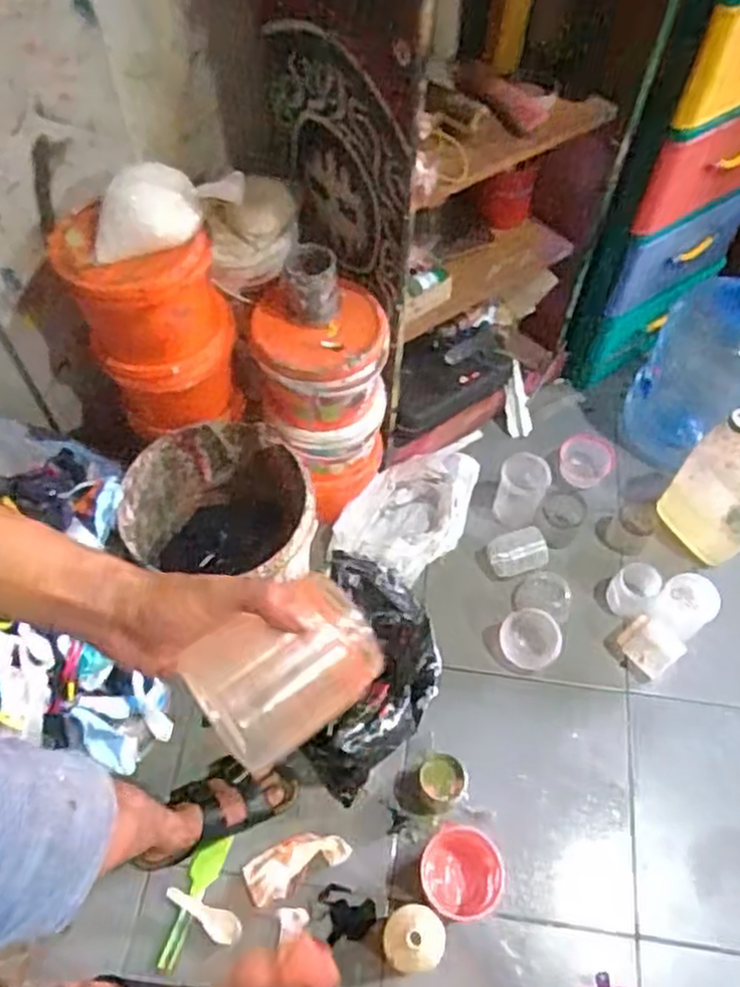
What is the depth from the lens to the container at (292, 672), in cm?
47.6
